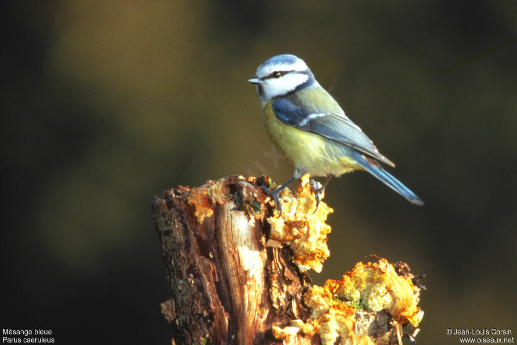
The real-world distance between the blue tit seen at (315, 129) and the surface at (238, 200) is approximately seventy-two millimetres.
From the lens, the blue tit seen at (315, 129) is about three hundred thirty-nine millimetres away.
Seen from the camera, the surface at (238, 200) lies at a depth of two hundred eighty-seven millimetres.
The segment joining the surface at (279, 216) and the surface at (175, 254) has a length of forty-six millimetres.
Of the surface at (318, 152) and the surface at (279, 216), the camera is farther from the surface at (318, 152).
Along the camera's viewing axis, the surface at (175, 254) is two hundred eighty-five millimetres out.
